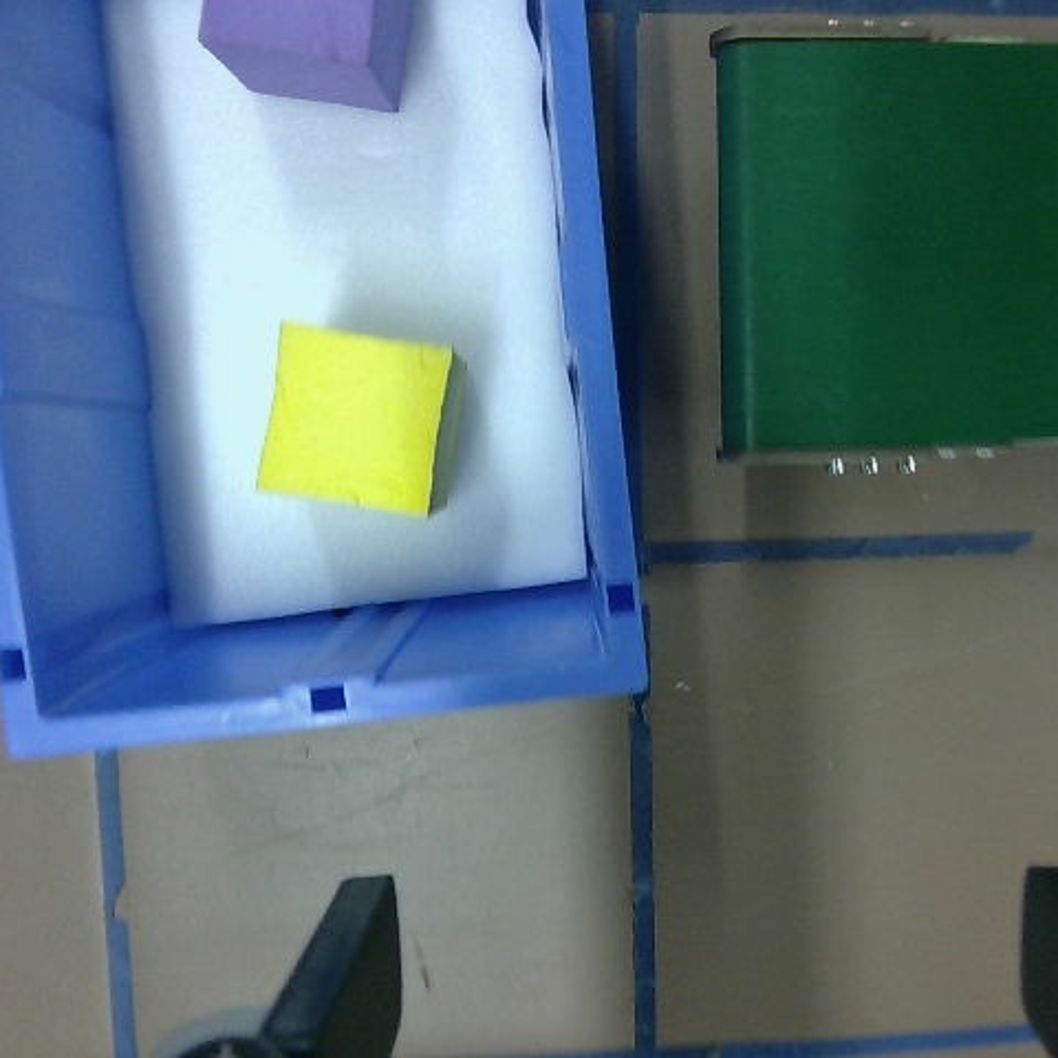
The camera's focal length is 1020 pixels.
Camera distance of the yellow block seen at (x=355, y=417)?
36 cm
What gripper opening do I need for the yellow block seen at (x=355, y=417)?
6 cm
